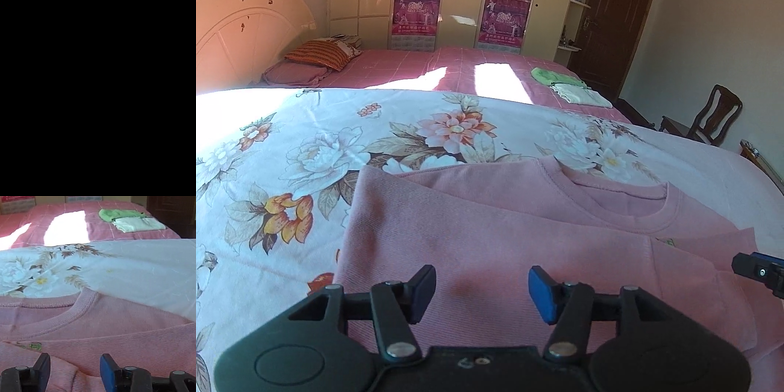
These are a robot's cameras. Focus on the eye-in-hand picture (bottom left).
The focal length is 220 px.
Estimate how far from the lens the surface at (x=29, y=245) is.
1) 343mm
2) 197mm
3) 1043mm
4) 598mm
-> 3
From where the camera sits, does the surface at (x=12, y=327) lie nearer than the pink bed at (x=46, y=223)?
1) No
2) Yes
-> 2
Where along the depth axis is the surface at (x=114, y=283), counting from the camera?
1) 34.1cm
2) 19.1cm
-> 1
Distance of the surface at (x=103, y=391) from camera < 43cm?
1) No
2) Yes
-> 2
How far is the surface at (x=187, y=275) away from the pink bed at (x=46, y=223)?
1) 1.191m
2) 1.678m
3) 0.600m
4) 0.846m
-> 1
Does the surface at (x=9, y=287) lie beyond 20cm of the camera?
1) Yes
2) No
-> 1
